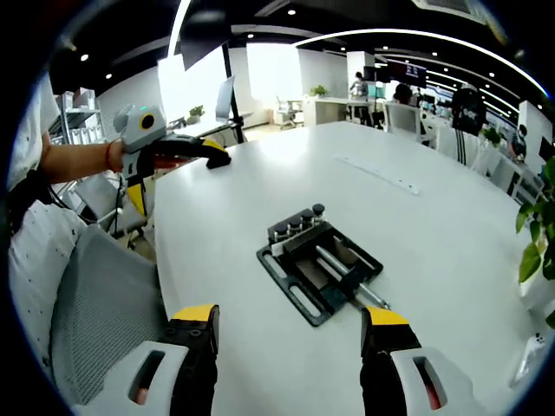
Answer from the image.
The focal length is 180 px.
The actual distance between the spot at pixel x=412, y=289 and the spot at pixel x=151, y=255 is close to 176cm.
The camera sees the spot at pixel x=388, y=352 at a depth of 8cm.
The distance from the camera to the spot at pixel x=161, y=127 is 20cm.
Of the spot at pixel x=412, y=289 and the spot at pixel x=151, y=255, the one nearer the lens is the spot at pixel x=412, y=289.
The spot at pixel x=353, y=287 is at a depth of 20cm.
